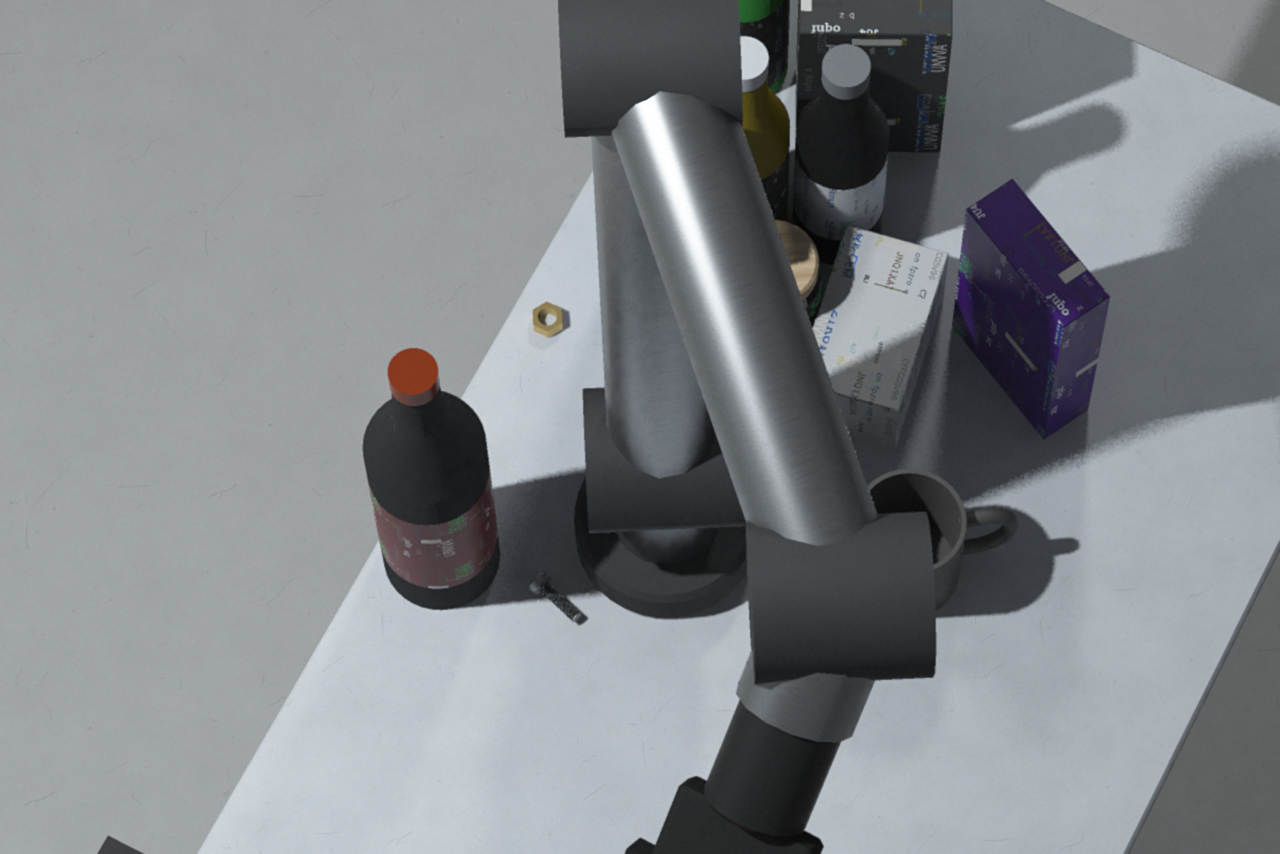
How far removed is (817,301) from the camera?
2894 millimetres

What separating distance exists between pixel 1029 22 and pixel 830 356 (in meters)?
0.317

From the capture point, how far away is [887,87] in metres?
2.923

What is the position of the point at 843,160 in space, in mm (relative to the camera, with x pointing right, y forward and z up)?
(129, 2843, 169)

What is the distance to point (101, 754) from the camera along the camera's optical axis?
3.731m

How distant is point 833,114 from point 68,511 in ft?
3.954

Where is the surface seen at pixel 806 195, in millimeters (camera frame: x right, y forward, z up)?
(108, 2904, 150)

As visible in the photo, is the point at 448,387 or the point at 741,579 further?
the point at 448,387

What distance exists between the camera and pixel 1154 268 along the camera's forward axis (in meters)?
2.975

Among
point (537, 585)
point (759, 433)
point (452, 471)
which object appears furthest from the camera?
point (537, 585)

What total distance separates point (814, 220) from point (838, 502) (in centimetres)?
55.6

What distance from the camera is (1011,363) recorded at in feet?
9.494

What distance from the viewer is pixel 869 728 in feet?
9.364

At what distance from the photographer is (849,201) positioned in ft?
9.481

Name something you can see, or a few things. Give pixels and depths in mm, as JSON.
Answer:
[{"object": "box", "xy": [1029, 308], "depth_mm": 2797}]

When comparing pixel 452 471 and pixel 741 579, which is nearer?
pixel 452 471

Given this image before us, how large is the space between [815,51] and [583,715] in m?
0.451

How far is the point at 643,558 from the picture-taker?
2860mm
